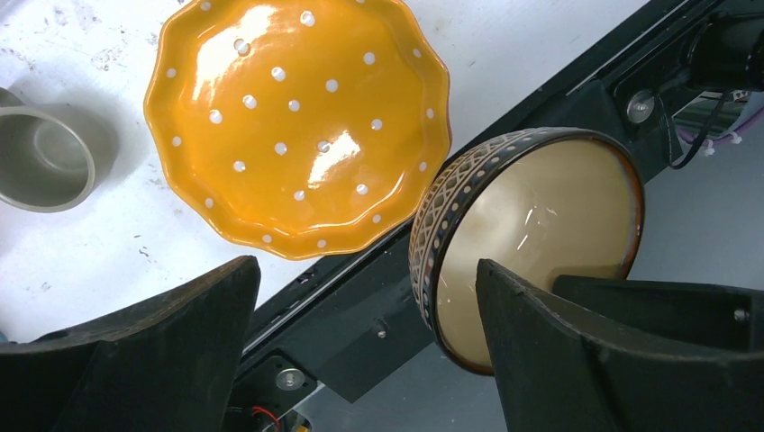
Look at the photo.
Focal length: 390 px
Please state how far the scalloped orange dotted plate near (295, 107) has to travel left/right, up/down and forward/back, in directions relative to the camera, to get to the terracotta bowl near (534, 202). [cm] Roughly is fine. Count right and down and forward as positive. (13, 7, -7)
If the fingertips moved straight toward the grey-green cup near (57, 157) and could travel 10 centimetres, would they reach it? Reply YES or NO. NO.
